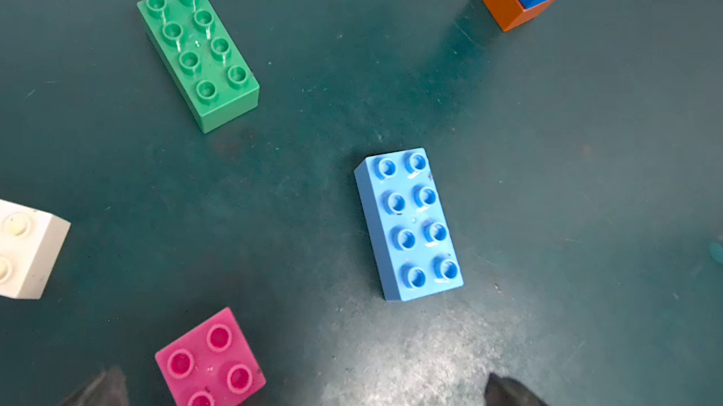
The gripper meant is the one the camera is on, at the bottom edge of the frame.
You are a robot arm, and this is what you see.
> What's the approach distance from the fingertips to the long green brick at [192, 41]?
12.7 centimetres
> how far is the long green brick at [192, 41] off the gripper centerline, left or right?
5.4 centimetres left
> how far is the hand from the pink brick at [207, 364] at the finger tips
6.2 centimetres
> To point my fingers straight at the long green brick at [192, 41], up or down in my image?
up
